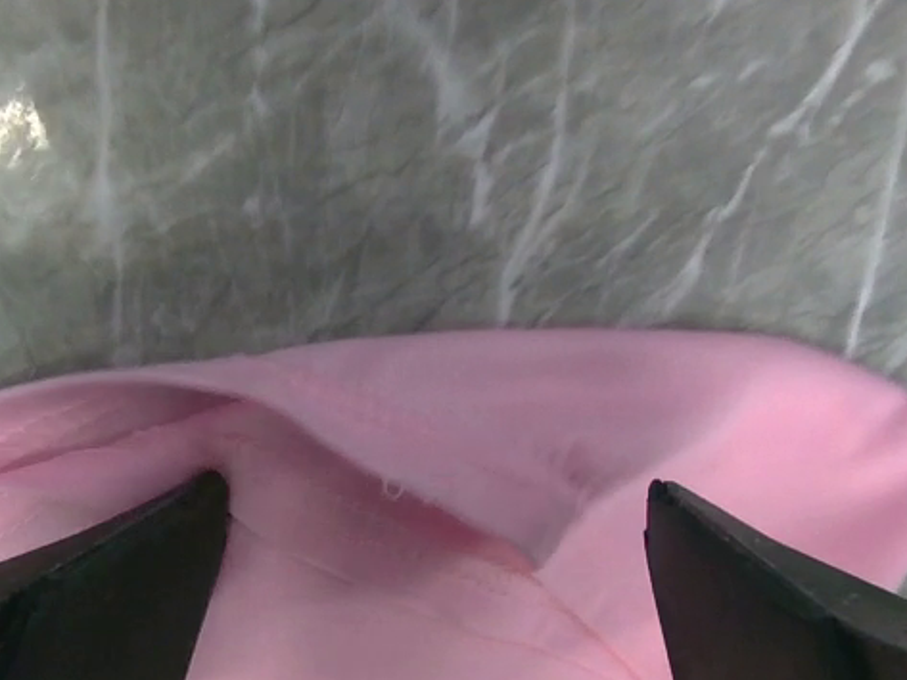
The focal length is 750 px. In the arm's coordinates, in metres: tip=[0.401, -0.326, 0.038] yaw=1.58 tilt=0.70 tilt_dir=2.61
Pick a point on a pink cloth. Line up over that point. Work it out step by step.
Pink cloth: pixel (428, 679)
Going straight down, the gripper lands at: (396, 461)
Error right in the image ≈ 0.007 m
Error up in the image ≈ -0.059 m
Image right, in the arm's axes = (cos(yaw), sin(yaw)) = (cos(1.58), sin(1.58)) = (-0.009, 1.000)
Image up, in the arm's axes = (-sin(yaw), cos(yaw)) = (-1.000, -0.009)
Move = error right · image right + error up · image up = 0.007 · (-0.009, 1.000) + (-0.059) · (-1.000, -0.009) = (0.059, 0.008) m
Goal = tip + move = (0.401, -0.326) + (0.059, 0.008) = (0.460, -0.318) m
Length of the move = √(0.059² + 0.008²) = 0.060 m
Lined up already (within 0.02 m)? 0.060 ≥ 0.02, so no
